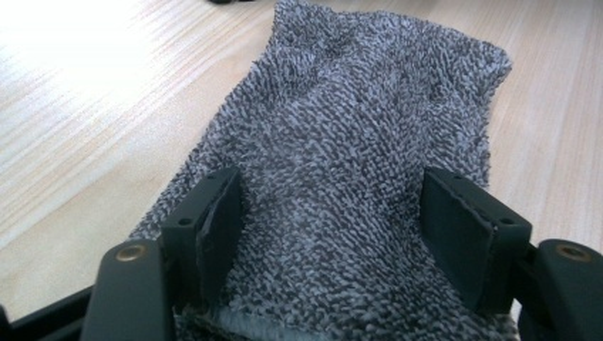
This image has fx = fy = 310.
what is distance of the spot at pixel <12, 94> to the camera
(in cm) About 13.9 centimetres.
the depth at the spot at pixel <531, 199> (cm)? I'd say 12.3 centimetres.
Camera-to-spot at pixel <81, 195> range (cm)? 11.7 centimetres.
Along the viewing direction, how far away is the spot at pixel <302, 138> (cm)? Looks like 9.9 centimetres.
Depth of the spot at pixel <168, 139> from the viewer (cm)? Around 13.1 centimetres.
